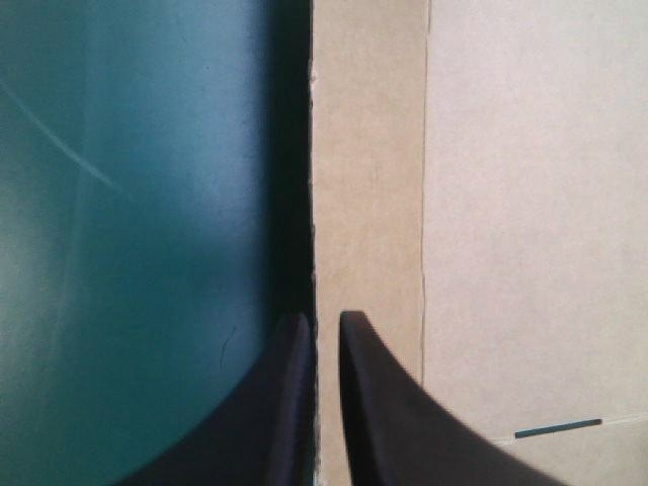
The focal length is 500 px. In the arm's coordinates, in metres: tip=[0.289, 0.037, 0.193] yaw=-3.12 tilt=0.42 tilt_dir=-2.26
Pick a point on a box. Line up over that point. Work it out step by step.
Box: at (506, 203)
Going straight down, the gripper lands at: (250, 273)
Offset right in the image ≈ 0.142 m
Offset up in the image ≈ 0.029 m
Image right, in the arm's axes = (cos(yaw), sin(yaw)) = (cos(-3.12), sin(-3.12)) = (-1.000, -0.022)
Image up, in the arm's axes = (-sin(yaw), cos(yaw)) = (0.022, -1.000)
Move = offset right · image right + offset up · image up = 0.142 · (-1.000, -0.022) + 0.029 · (0.022, -1.000) = (-0.141, -0.032) m
Goal = tip + move = (0.289, 0.037) + (-0.141, -0.032) = (0.148, 0.005) m
Distance to move = √((-0.141)² + (-0.032)²) = 0.145 m
Already lined up (within 0.02 m)? 0.145 ≥ 0.02, so no
